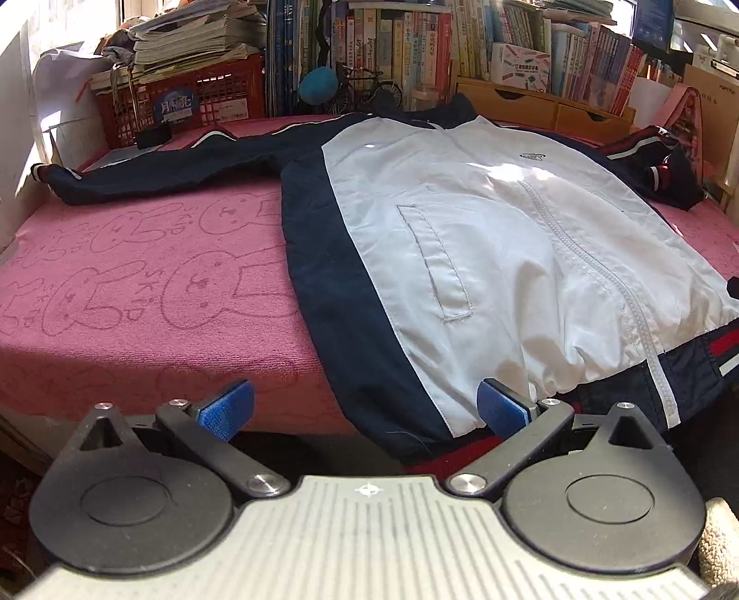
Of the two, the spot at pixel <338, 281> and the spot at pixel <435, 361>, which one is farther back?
The spot at pixel <338, 281>
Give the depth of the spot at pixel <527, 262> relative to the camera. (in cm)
Approximately 22.0 cm
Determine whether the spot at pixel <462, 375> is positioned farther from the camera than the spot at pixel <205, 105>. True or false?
False
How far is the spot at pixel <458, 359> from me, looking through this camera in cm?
Approximately 17.0 cm
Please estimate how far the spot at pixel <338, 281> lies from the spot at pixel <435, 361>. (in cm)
Approximately 7.4 cm
